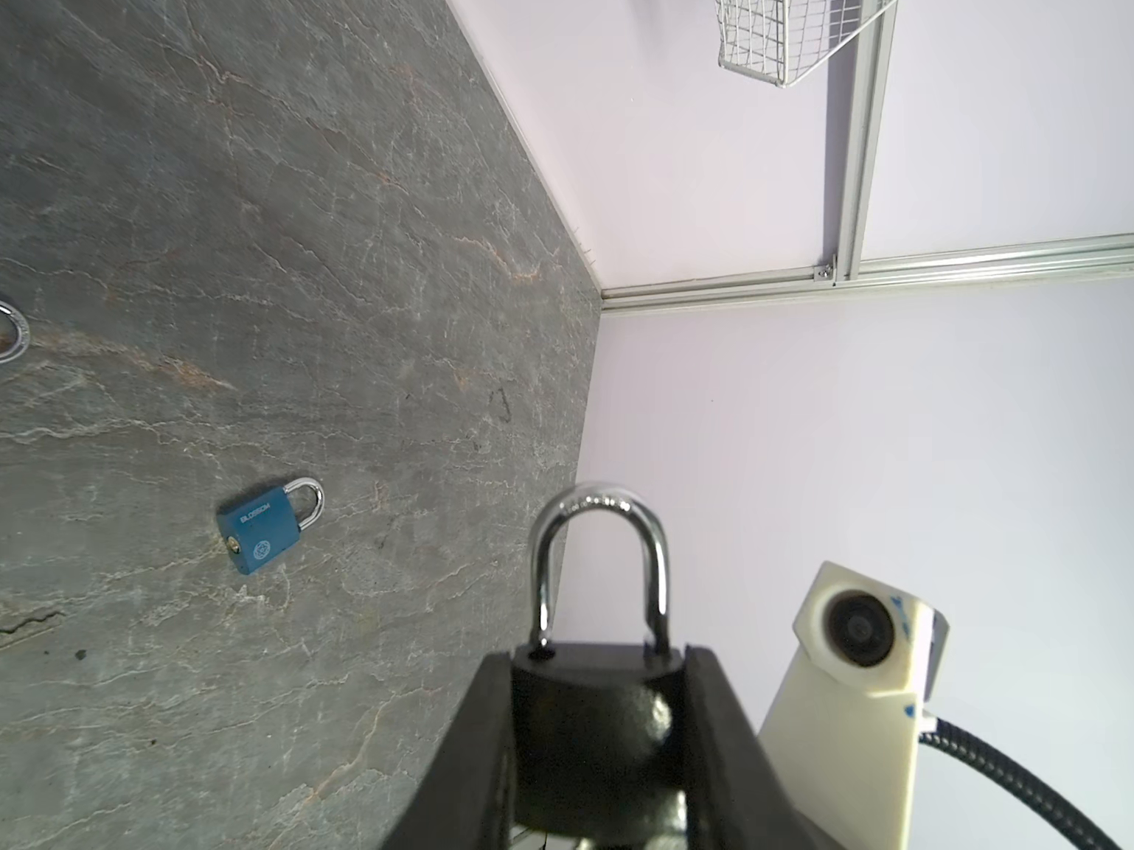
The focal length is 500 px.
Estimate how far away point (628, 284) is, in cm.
89.9
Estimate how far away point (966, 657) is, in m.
0.57
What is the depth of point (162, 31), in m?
0.26
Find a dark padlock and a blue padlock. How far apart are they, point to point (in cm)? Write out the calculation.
Dark padlock: pixel (600, 697), depth ≈ 7.9 cm
Blue padlock: pixel (261, 525), depth ≈ 29.2 cm
Difference in the image plane ≈ 19.6 cm
Depth difference = 29.2 − 7.9 = 21.3 cm
Straight-line distance = √(difference in the image plane² + depth difference²) = √(19.6² + 21.3²) = 28.9 cm
